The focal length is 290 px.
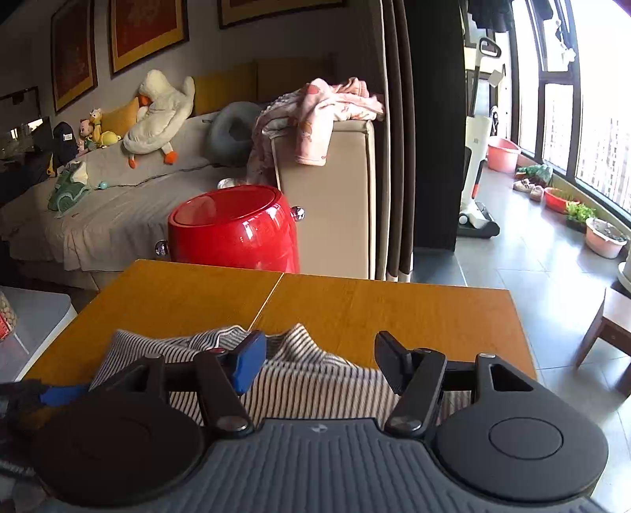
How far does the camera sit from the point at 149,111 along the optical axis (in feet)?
4.49

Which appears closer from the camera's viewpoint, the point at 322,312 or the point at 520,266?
the point at 322,312

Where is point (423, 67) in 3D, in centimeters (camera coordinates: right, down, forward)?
(38.9, -73.9, 85.6)

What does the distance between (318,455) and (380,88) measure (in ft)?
2.90

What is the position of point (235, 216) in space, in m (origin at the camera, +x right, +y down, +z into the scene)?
(-0.139, -0.085, 0.474)

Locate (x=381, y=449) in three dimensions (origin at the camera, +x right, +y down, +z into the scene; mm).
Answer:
(12, 35, 48)

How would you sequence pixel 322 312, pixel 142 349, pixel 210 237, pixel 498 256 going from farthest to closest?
pixel 498 256
pixel 210 237
pixel 322 312
pixel 142 349

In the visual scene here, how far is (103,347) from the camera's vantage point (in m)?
0.26

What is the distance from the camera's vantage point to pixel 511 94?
101.62 inches

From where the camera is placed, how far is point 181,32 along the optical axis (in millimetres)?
1166

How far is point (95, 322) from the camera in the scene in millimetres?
294

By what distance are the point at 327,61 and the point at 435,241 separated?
1.01m

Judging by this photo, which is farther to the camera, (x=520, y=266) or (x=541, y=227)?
(x=541, y=227)

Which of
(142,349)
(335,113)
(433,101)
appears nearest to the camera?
(142,349)

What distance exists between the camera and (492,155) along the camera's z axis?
102.61 inches

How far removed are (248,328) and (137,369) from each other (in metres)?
0.20

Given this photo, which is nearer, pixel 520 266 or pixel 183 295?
pixel 183 295

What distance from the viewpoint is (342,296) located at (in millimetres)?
306

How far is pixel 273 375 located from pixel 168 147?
60.69 inches

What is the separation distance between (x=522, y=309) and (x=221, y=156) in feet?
4.74

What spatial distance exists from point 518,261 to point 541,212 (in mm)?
892

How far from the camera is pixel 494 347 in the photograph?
0.727ft

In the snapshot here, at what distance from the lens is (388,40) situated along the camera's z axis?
62.8 cm
